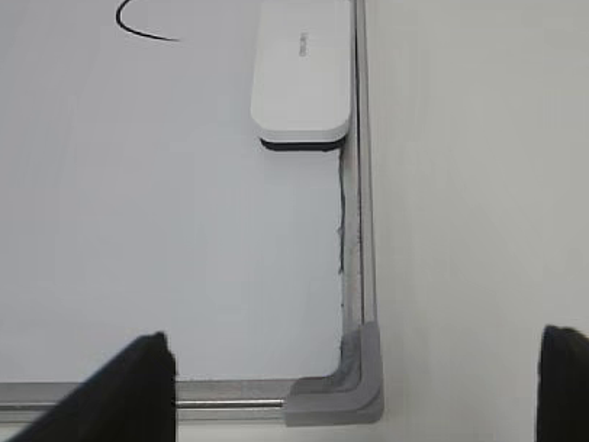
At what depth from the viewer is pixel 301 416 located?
0.34 m

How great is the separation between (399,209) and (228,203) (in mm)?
101

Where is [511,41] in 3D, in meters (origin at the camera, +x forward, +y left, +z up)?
(0.508, -0.157, 0.131)

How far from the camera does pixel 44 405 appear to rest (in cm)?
35.3

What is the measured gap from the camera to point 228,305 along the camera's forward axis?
381 millimetres

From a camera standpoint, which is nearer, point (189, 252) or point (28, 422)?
point (28, 422)

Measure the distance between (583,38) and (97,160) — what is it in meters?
0.35

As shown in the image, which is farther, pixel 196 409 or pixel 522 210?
pixel 522 210

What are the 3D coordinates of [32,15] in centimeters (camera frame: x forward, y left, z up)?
(55.0, 19.1, 15.1)

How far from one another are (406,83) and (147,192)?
18.9cm

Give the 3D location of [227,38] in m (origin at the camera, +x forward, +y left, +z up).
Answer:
(0.522, 0.048, 0.131)

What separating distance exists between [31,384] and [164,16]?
295 millimetres

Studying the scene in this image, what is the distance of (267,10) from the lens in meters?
0.50

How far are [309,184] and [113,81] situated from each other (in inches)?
6.47

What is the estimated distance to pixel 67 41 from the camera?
0.53 meters

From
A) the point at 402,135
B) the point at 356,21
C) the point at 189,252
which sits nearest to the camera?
the point at 189,252

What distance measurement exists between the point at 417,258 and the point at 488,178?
7.6 centimetres

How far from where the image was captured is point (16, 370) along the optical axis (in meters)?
0.37

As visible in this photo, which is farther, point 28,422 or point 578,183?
point 578,183

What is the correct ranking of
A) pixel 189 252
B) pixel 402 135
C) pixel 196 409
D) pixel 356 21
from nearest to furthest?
pixel 196 409 < pixel 189 252 < pixel 402 135 < pixel 356 21

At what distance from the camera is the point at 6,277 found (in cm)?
40.2

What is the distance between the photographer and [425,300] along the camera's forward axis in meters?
0.38

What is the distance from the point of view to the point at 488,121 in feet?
1.50
